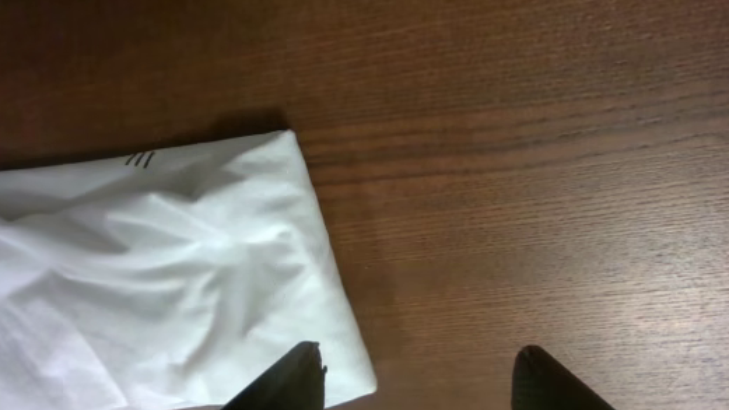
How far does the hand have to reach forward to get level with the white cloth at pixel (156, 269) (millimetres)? The approach-axis offset between the TCP and the white cloth at pixel (156, 269) is 130 millimetres.
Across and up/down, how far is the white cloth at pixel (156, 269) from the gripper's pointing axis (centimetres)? In gripper coordinates, pointing the fingers straight at the white cloth at pixel (156, 269) calls for a shift of 13.9 centimetres to the left and 6.2 centimetres down.
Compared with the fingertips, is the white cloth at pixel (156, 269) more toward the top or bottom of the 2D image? The white cloth at pixel (156, 269) is nearer the top of the 2D image than the fingertips.
